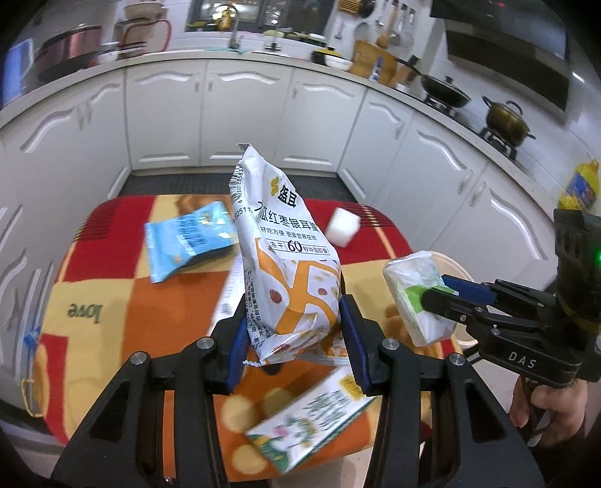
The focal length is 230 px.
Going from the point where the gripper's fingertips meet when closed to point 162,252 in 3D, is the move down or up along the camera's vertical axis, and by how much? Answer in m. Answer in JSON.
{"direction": "up", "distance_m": 0.027}

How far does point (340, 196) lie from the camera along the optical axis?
145.3 cm

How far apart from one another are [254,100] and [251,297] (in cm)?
127.9

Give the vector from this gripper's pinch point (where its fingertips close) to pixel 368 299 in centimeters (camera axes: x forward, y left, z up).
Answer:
(16.7, -9.6, -3.8)

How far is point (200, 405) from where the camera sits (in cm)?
4.9

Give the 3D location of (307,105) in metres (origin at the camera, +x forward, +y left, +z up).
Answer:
(1.153, -0.054, 0.806)

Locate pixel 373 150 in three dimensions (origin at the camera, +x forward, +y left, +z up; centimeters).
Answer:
(117.8, -42.7, 53.8)

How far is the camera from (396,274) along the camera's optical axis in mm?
166

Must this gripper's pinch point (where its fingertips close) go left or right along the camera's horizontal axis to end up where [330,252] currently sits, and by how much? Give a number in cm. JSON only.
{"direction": "right", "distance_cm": 1.9}

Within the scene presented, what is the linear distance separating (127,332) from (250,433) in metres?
0.169

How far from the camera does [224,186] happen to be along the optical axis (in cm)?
127.9

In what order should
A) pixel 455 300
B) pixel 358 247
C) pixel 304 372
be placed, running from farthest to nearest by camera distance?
pixel 358 247
pixel 304 372
pixel 455 300

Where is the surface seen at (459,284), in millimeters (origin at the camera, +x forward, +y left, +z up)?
(163, -140, -34)

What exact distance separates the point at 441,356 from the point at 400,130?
1051 millimetres

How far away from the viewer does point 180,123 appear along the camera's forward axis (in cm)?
102.9

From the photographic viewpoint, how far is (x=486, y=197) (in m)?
0.590

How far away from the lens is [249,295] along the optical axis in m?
0.096

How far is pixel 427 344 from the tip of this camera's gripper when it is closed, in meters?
0.115

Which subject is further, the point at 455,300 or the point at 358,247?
the point at 358,247

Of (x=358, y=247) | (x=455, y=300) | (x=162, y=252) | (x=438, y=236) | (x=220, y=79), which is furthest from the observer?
(x=220, y=79)

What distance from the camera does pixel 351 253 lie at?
35.0cm

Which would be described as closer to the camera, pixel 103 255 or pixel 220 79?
pixel 103 255

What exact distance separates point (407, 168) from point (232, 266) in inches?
39.00

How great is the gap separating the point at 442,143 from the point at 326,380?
956 millimetres

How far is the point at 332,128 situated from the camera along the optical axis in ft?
4.281

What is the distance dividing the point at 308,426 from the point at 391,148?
1201mm

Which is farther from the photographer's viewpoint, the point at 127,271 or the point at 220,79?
the point at 220,79
